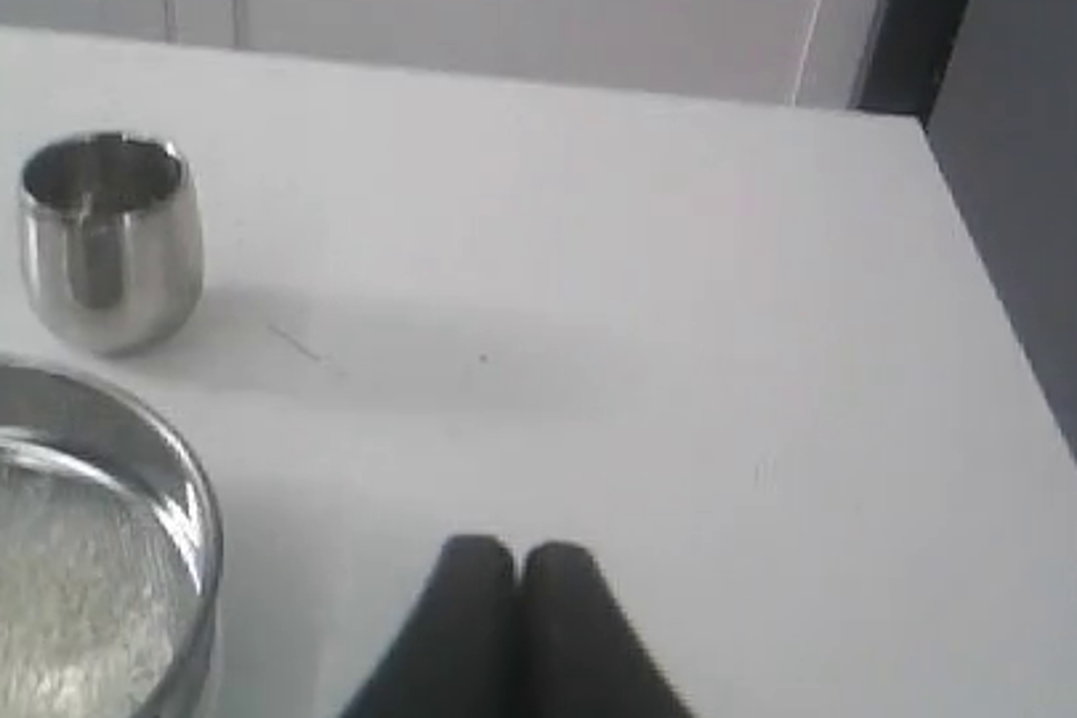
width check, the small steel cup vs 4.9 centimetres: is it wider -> yep
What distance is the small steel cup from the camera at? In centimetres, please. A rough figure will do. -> 55 centimetres
